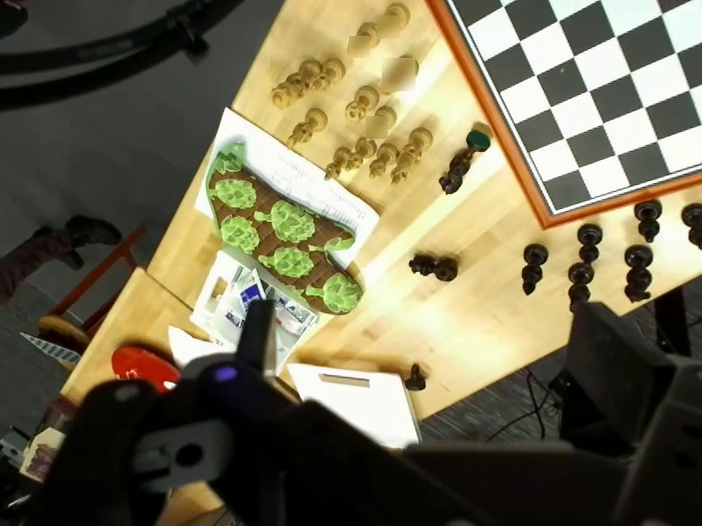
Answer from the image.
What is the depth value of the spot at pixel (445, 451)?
roughly 3.8 in
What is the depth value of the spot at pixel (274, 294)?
roughly 35.9 in
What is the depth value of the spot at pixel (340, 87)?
roughly 26.9 in
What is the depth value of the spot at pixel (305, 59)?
roughly 26.7 in
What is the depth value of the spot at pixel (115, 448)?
roughly 3.5 in
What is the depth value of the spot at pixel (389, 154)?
roughly 27.6 in
